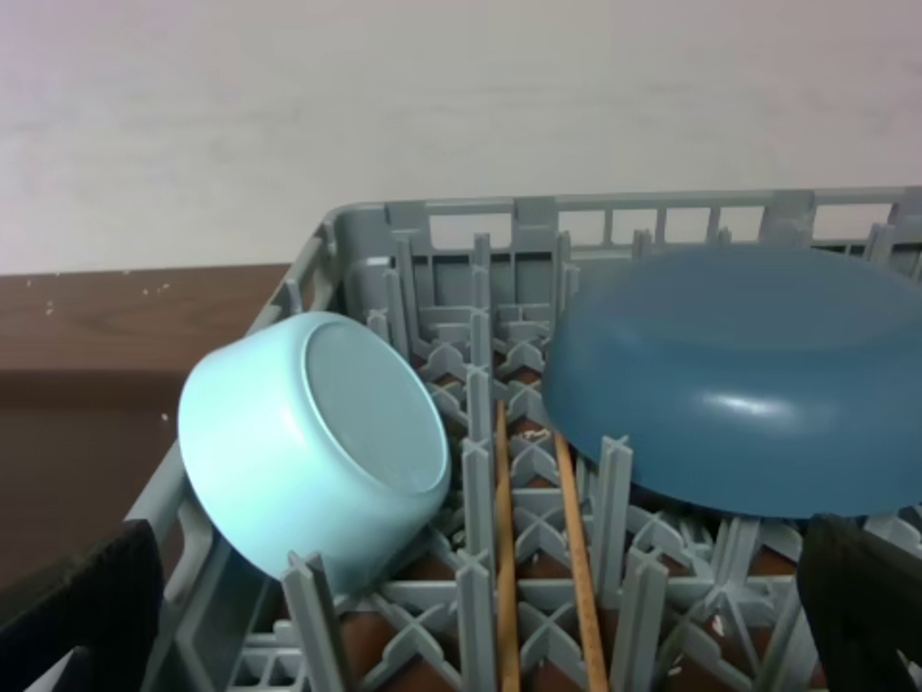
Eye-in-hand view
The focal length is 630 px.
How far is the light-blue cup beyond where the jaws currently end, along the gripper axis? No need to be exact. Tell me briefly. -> About 11 cm along the axis.
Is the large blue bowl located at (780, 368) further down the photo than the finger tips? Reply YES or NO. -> NO.
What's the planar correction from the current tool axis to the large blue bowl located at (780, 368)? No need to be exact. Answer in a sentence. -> It's 11 cm to the right and 4 cm down in the gripper's frame.
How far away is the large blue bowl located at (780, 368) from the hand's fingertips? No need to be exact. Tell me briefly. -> 18 cm away.
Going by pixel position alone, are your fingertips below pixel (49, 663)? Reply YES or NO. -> NO.
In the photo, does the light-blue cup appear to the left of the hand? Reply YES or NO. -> YES.
